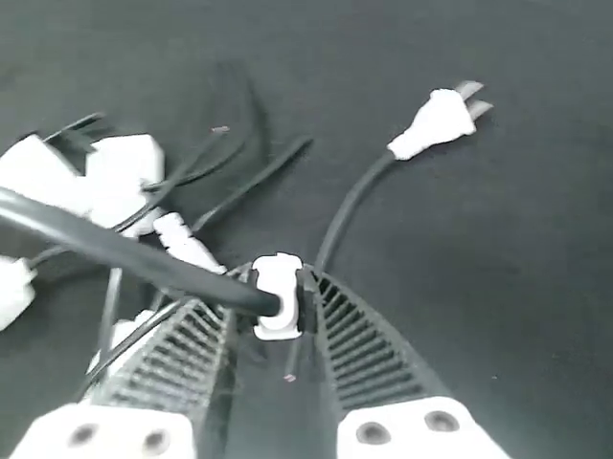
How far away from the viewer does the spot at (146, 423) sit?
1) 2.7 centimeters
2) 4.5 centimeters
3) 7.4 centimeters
3
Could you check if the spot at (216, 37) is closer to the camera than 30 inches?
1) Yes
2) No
1
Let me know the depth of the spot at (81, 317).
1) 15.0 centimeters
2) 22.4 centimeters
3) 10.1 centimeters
2
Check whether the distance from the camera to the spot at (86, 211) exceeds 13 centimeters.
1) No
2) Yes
2
